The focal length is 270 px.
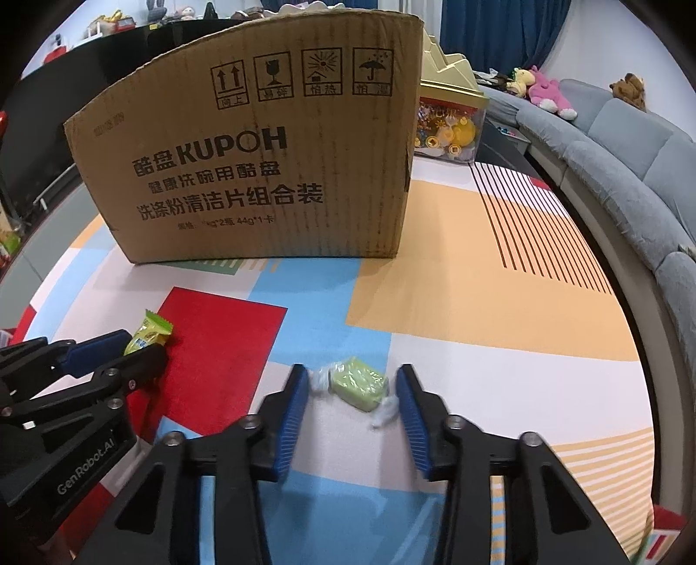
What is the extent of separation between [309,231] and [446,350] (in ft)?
0.349

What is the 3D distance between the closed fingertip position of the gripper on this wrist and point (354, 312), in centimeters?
3.8

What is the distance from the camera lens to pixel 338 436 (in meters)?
0.110

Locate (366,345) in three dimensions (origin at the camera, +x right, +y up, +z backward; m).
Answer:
(0.008, -0.024, -0.141)

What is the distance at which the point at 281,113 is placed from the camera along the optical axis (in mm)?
99

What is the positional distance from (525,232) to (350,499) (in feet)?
0.823

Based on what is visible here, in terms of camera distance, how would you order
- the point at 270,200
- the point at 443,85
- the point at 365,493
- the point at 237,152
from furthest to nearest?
1. the point at 443,85
2. the point at 270,200
3. the point at 237,152
4. the point at 365,493

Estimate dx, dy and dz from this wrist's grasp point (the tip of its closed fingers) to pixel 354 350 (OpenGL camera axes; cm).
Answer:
(0.0, 1.0, -0.9)

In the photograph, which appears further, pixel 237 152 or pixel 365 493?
pixel 237 152

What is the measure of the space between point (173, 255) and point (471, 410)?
0.225 metres

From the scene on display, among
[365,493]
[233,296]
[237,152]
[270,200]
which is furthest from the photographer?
[233,296]

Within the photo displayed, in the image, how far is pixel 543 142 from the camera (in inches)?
36.40

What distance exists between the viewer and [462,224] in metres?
0.211

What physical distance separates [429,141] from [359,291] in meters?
0.244

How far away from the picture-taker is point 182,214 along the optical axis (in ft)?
0.472

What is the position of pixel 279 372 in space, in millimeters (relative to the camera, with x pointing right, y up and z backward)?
(-37, -38, -130)

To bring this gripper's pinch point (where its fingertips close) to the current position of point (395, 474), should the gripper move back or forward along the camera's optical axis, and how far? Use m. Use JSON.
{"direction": "back", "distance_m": 0.031}

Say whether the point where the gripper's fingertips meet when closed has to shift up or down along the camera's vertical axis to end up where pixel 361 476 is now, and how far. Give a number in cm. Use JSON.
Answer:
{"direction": "down", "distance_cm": 4.1}

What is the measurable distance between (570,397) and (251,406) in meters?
0.180

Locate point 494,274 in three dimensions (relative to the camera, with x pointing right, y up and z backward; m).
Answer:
(0.103, 0.018, -0.174)

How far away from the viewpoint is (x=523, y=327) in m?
0.146

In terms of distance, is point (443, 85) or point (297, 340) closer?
point (297, 340)

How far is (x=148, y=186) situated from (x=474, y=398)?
0.742 ft

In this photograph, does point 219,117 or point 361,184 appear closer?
point 219,117

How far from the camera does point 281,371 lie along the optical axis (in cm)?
13.1

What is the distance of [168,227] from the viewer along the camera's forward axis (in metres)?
0.151

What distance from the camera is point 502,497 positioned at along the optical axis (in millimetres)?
85
